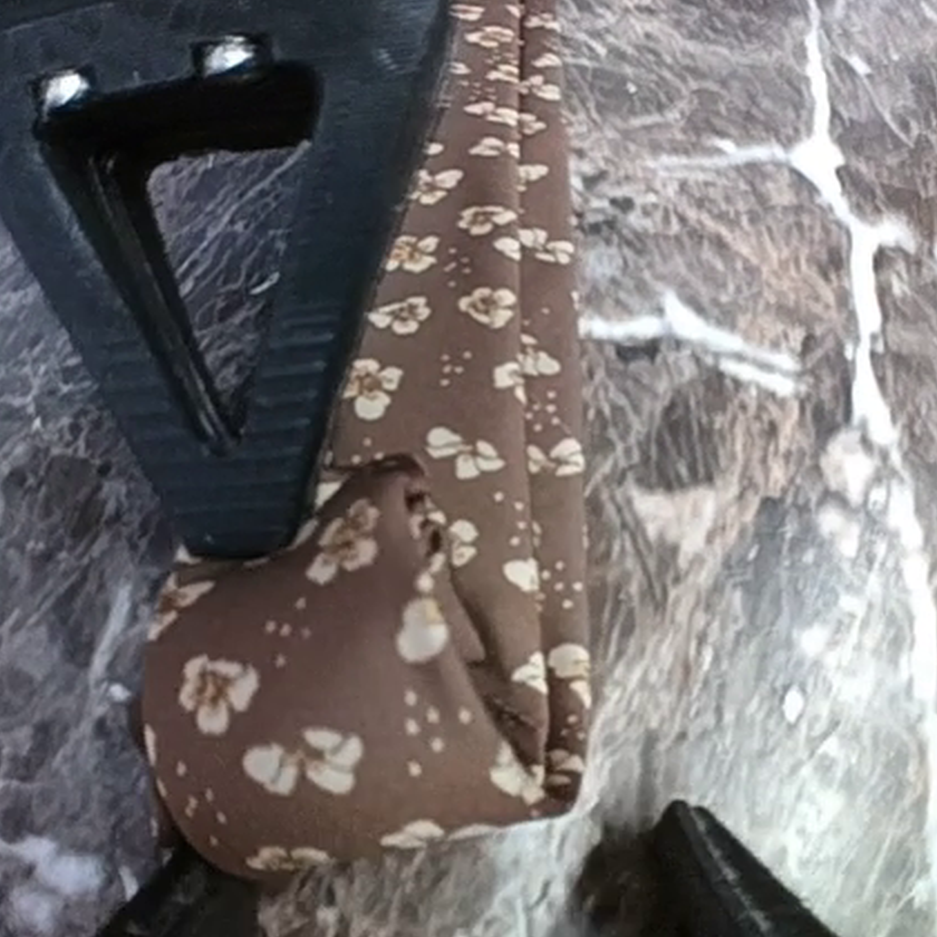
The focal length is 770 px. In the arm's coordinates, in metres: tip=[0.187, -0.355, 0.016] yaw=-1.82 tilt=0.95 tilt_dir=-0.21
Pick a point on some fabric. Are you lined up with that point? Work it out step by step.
Fabric: pixel (371, 690)
Spot straight below the gripper: (459, 854)
Gap right in the image ~ -0.007 m
Gap up in the image ~ 0.017 m
Image right, in the arm's axes = (cos(yaw), sin(yaw)) = (cos(-1.82), sin(-1.82)) = (-0.247, -0.969)
Image up, in the arm's axes = (-sin(yaw), cos(yaw)) = (0.969, -0.247)
Move = gap right * image right + gap up * image up = -0.007 * (-0.247, -0.969) + 0.017 * (0.969, -0.247) = (0.018, 0.003) m
Target = tip + move = (0.187, -0.355) + (0.018, 0.003) = (0.205, -0.352) m
Length of the move = sqrt(0.018**2 + 0.003**2) = 0.018 m
Lined up (within 0.02 m)? 0.018 < 0.02, so yes
